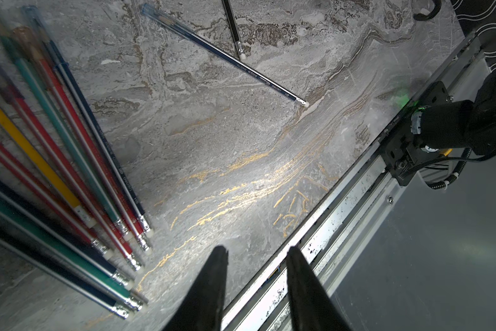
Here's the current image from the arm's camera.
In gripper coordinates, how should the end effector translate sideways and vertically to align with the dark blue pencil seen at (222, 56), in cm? left 3.8; up 6.1
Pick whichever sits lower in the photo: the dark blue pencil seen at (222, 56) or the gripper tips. the gripper tips
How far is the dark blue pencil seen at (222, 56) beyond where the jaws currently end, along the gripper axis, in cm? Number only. 17.9
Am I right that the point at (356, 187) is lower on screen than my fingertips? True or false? false
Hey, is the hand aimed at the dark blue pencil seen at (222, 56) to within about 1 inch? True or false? false
